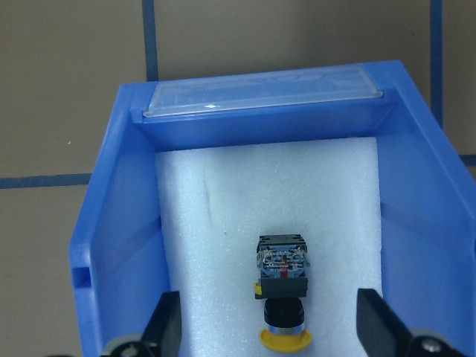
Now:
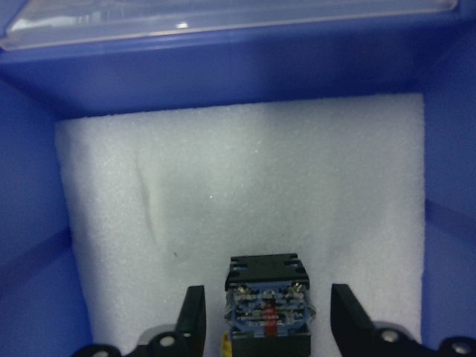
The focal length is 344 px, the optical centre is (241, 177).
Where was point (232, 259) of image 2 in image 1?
[260, 237]
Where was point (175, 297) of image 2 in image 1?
[224, 262]
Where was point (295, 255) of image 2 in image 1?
[299, 235]
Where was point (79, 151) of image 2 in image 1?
[170, 170]
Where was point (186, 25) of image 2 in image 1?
[240, 105]
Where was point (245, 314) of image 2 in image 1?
[269, 264]
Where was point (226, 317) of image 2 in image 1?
[258, 265]
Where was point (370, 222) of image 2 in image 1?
[346, 215]
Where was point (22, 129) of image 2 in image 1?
[144, 157]
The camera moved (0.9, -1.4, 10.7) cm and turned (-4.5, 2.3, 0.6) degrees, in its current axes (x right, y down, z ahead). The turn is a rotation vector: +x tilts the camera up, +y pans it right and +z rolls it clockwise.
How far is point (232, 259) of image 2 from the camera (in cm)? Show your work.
Same point in image 1: (260, 237)
Lens distortion: small
With the camera's turn undone = (260, 237) rotated by (4.5, -2.3, -0.6) degrees = (247, 209)
Disparity in y = 209 - 259 = -50 px
Pixels from centre = 209 - 177 = 32 px
Depth = (focal length * move down - pixels from centre * move ahead) / disparity = (344 * (-1.4) - 32 * 10.7) / (-50) = (-481.6 - 342.4) / (-50) = -824 / (-50) = 16.5 cm
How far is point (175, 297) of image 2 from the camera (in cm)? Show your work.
Same point in image 1: (224, 262)
Lens distortion: small
With the camera's turn undone = (224, 262) rotated by (4.5, -2.3, -0.6) degrees = (211, 234)
Disparity in y = 234 - 297 = -63 px
Pixels from centre = 234 - 177 = 57 px
Depth = (focal length * move down - pixels from centre * move ahead) / disparity = (344 * (-1.4) - 57 * 10.7) / (-63) = (-481.6 - 609.9) / (-63) = -1091.5 / (-63) = 17.3 cm
